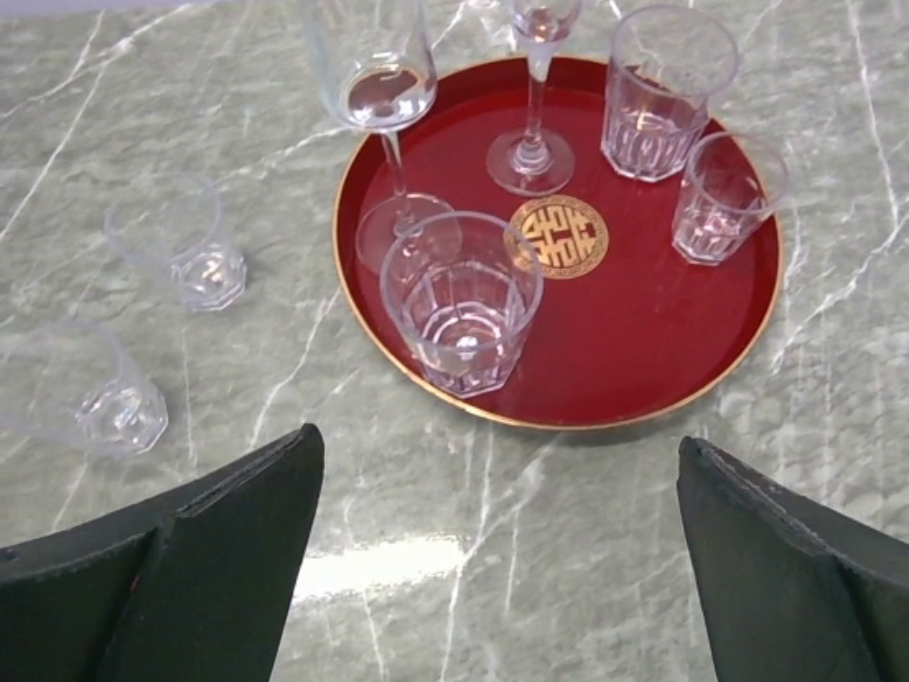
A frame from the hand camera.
### the move from the tray located at <638, 330> to the short tumbler located at <463, 275> in camera left/right, up/down, forward/back?
0.113 m left, 0.031 m up, 0.033 m back

### Is the gold emblem located at a straight-line distance greater than 0.2 m from the gripper's fingertips?
yes

